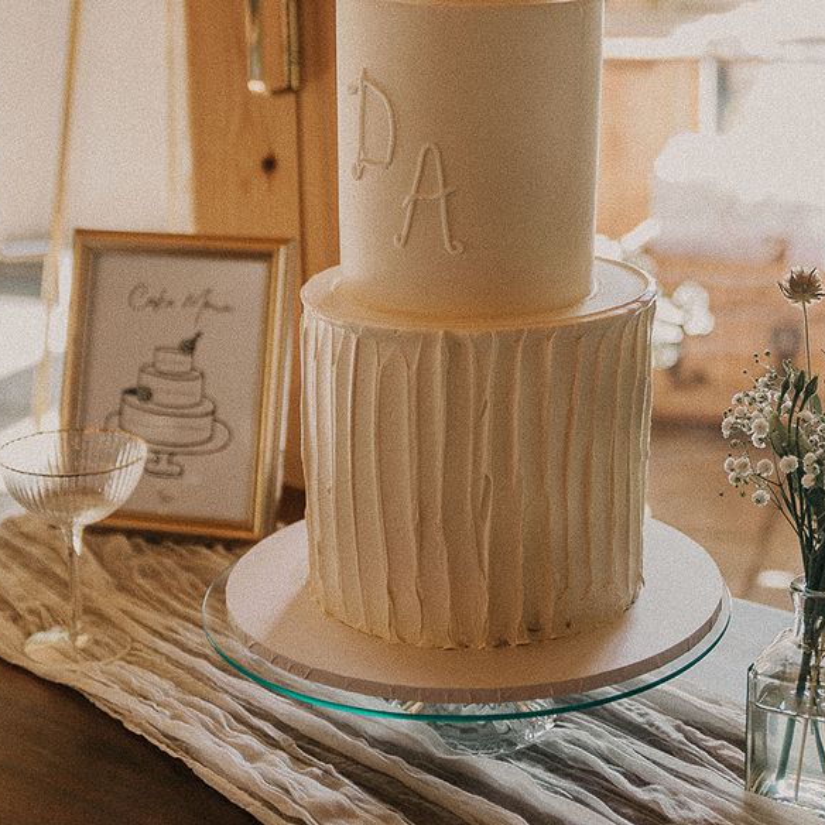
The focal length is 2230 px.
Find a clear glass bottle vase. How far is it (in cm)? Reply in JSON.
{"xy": [818, 712], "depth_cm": 138.8}
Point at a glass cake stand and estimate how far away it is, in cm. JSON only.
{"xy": [440, 715], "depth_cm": 136.1}
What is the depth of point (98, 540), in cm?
182.2
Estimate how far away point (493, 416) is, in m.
1.360
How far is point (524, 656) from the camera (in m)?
1.405
